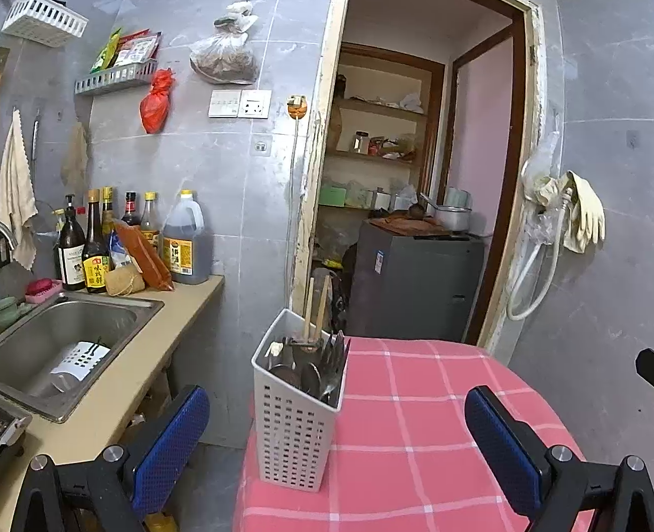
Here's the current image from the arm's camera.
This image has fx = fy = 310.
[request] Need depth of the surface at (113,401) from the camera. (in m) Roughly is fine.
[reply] 0.33 m
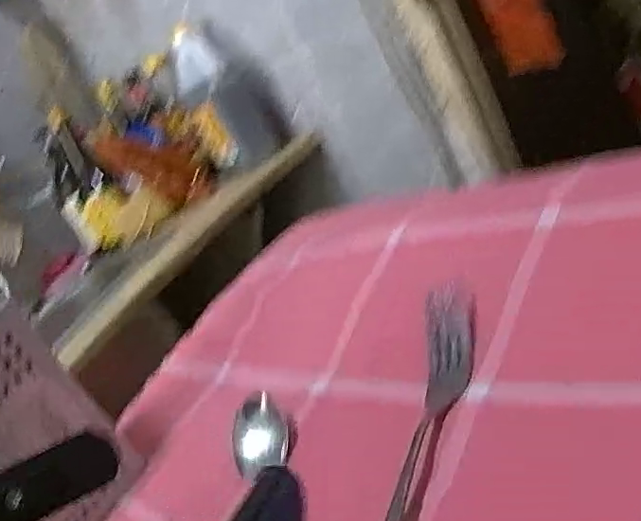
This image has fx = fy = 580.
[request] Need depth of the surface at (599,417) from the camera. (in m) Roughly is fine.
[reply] 0.17 m
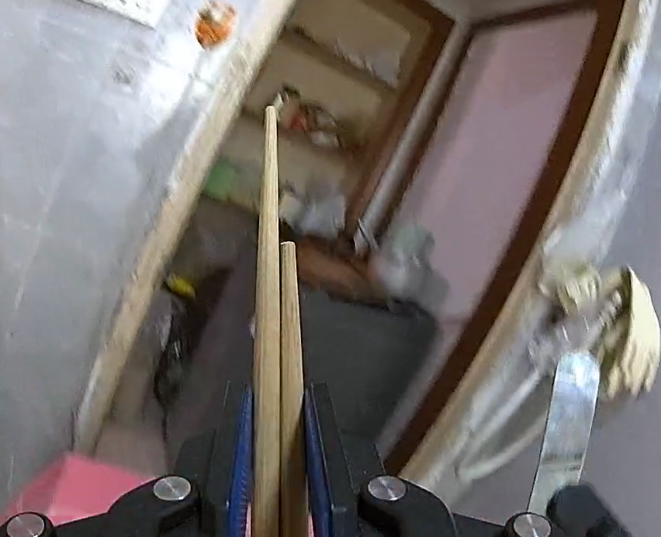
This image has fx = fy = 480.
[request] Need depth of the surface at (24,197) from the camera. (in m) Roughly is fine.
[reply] 0.59 m
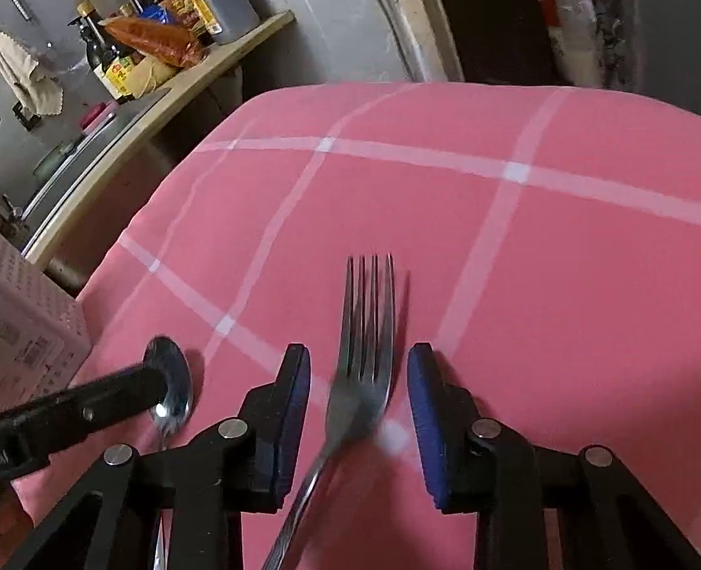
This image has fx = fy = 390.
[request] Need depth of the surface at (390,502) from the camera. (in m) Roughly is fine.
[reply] 0.10 m
